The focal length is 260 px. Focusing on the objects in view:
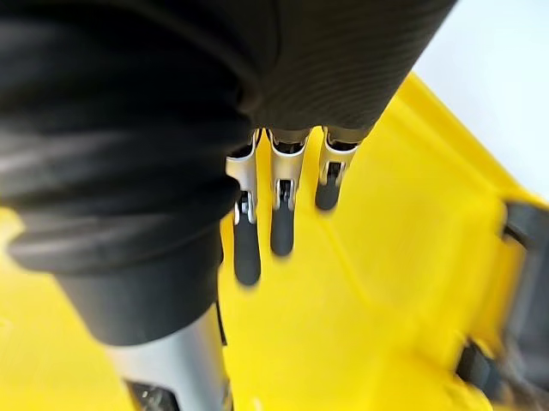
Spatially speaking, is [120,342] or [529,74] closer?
[120,342]

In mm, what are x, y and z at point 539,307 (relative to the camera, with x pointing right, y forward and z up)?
(196, 181, -66)

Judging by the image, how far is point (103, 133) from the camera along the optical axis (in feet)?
0.133

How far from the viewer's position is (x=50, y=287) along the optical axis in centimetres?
14.4

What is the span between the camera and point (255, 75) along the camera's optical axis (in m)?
0.055

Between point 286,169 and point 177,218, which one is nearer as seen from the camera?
point 177,218

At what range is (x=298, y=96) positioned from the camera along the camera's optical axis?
2.67 inches

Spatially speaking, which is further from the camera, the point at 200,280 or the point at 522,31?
the point at 522,31

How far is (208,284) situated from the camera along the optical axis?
6.4 cm

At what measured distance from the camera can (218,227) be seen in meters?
0.064

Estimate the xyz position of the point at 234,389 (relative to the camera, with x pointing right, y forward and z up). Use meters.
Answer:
(-0.022, 0.183, -0.123)

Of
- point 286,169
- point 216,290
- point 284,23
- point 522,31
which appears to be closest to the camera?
point 284,23

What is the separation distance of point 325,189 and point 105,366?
0.562 ft

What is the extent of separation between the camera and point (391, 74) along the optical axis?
6.4 cm

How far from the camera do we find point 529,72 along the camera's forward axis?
0.273m

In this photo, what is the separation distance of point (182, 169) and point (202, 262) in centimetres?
2.3

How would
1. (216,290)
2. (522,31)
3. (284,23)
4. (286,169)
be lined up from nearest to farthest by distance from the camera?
(284,23)
(216,290)
(286,169)
(522,31)

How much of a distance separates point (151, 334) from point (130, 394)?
0.019 m

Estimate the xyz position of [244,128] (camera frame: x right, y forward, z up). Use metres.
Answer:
(-0.005, 0.058, 0.020)

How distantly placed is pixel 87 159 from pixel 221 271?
138 mm

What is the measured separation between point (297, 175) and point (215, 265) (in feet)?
0.332

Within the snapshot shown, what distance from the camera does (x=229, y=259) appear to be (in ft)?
0.562

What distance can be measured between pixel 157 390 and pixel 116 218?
4.4 cm
